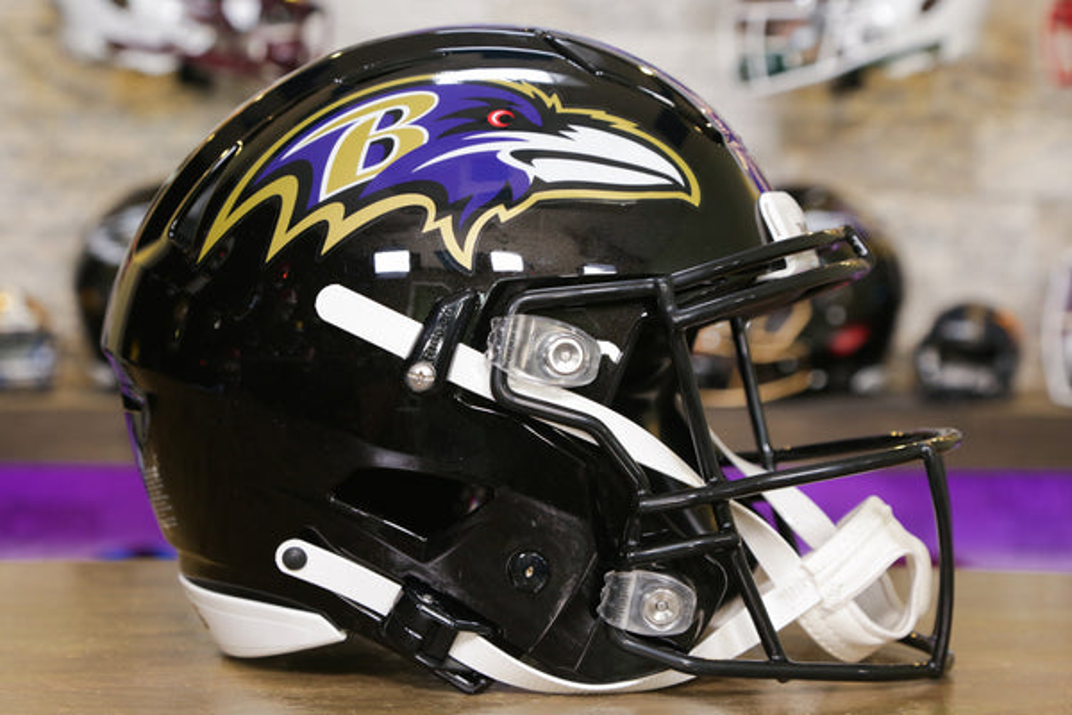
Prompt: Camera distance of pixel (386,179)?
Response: Roughly 676 mm

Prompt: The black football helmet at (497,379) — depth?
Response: Roughly 655 mm

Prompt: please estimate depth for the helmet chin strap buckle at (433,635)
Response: Roughly 668 mm

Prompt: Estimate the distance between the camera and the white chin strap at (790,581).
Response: Roughly 684 mm

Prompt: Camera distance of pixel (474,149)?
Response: Roughly 679 mm

